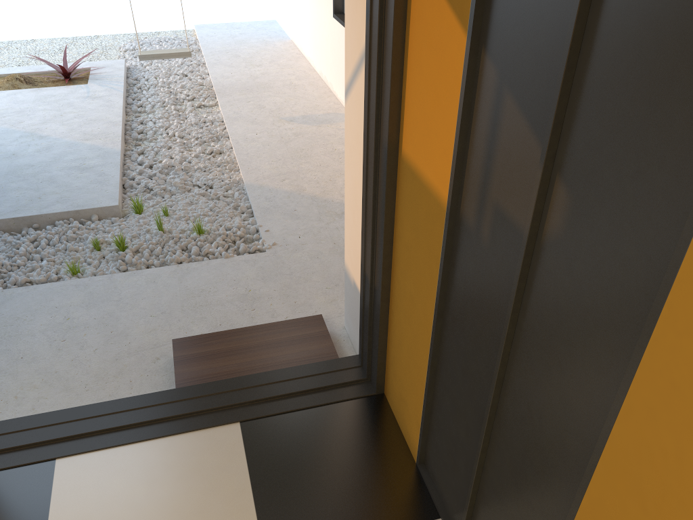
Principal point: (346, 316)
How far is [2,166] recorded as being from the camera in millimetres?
4254

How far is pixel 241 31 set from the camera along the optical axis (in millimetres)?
7516

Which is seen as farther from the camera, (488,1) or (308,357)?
(308,357)

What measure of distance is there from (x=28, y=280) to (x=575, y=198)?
309 centimetres

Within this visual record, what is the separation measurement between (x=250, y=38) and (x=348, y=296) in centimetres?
570

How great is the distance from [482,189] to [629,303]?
51 centimetres

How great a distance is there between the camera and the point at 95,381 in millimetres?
2654

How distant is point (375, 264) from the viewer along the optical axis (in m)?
2.09

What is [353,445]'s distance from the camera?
221cm

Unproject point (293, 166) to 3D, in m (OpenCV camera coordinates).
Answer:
(-0.39, -1.10, 4.41)

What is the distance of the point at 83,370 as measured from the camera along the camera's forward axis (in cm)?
271

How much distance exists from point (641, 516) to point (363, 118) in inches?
61.6

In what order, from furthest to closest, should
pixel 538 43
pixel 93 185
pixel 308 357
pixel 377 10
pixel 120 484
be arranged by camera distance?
pixel 93 185, pixel 308 357, pixel 120 484, pixel 377 10, pixel 538 43

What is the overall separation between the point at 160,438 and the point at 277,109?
3873 millimetres

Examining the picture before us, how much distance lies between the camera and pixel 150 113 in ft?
17.7

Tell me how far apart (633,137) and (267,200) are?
330 cm

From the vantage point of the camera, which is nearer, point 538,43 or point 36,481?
point 538,43

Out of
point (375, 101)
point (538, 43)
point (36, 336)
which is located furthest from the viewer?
point (36, 336)

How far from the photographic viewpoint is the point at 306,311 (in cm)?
305

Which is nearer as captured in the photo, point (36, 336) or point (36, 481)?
point (36, 481)

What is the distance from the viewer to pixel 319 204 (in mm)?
3948

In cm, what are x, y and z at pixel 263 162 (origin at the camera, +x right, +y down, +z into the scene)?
(-62, -115, 447)

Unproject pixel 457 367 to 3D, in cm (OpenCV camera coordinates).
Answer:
(31, 14, 167)
